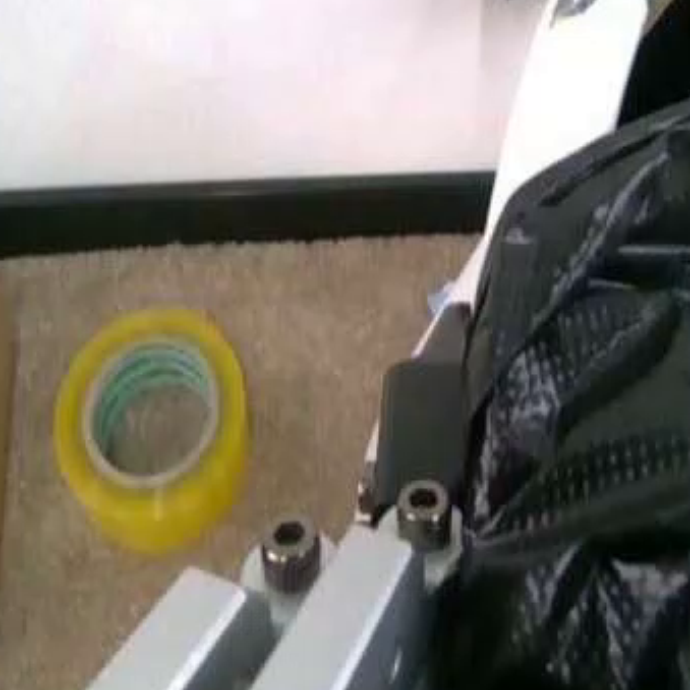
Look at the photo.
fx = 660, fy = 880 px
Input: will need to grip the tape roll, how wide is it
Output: 0.122 m
